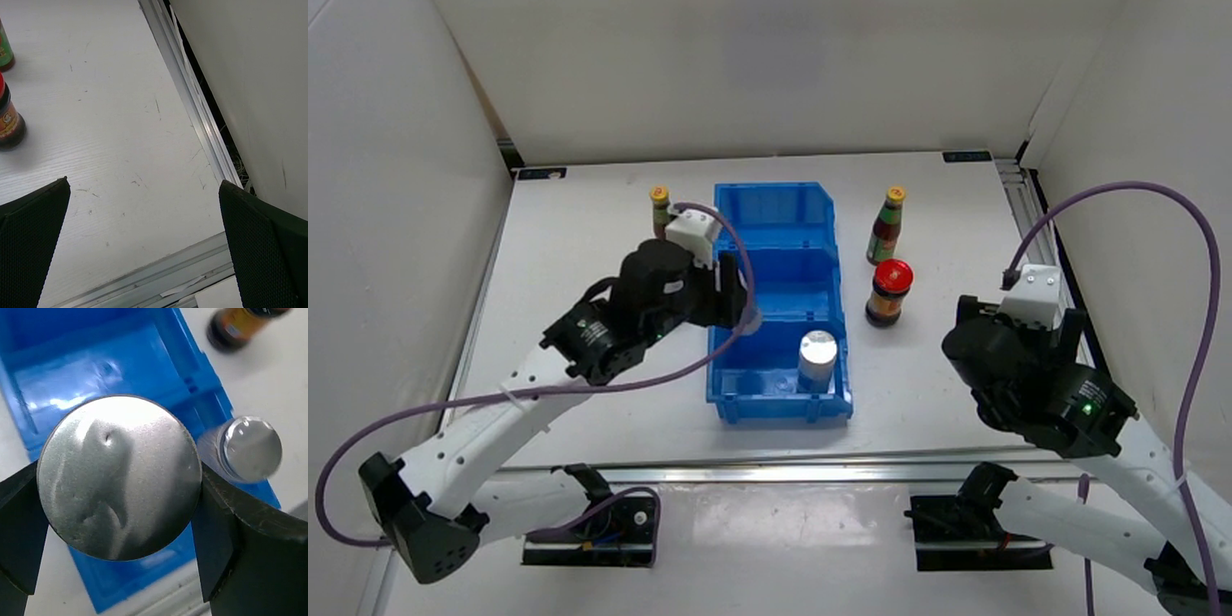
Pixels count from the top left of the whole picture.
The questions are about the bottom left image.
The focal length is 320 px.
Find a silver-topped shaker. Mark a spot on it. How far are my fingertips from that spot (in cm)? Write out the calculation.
Where the fingertips would meet: at (120, 464), depth ≈ 14.9 cm
Silver-topped shaker: at (118, 474), depth ≈ 11.0 cm
Forward = object depth − fingertip depth = 11.0 − 14.9 = -3.9 cm
Right of the fingertips ≈ 0.1 cm
Down from the fingertips ≈ -0.1 cm
Total distance = √(forward² + right² + down²) = √((-3.9)² + 0.1² + (-0.1)²) = 3.9 cm
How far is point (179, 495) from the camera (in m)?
0.112
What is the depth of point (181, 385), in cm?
32.2
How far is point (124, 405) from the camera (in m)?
0.112
